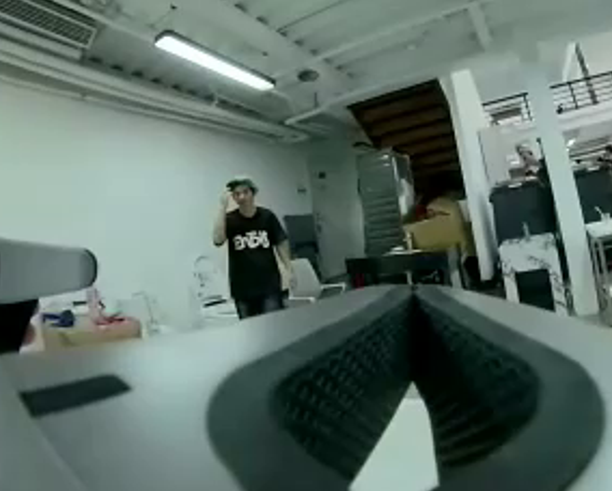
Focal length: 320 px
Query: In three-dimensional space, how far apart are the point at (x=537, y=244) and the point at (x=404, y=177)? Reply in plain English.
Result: Roughly 5.9 ft.
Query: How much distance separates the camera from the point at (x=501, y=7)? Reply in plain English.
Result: The camera is 6.0 ft from the point at (x=501, y=7).
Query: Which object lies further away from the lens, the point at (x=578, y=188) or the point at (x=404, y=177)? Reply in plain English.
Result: The point at (x=404, y=177) is deeper.
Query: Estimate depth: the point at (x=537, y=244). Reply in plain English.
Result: Close to 6.8 ft.
